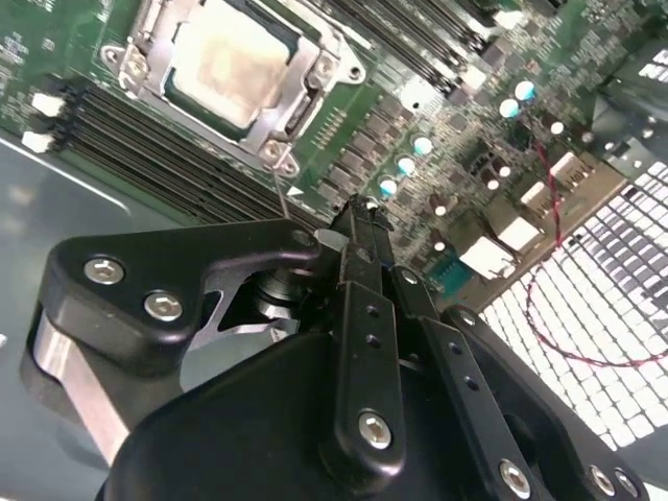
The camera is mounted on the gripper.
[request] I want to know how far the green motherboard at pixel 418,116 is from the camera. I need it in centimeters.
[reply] 19.5 cm.
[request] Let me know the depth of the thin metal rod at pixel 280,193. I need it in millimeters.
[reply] 216 mm.
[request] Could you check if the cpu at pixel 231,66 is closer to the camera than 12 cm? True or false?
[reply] False.
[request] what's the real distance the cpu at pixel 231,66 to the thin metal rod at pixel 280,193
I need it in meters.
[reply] 0.065 m.
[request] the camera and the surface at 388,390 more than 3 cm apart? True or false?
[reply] True.
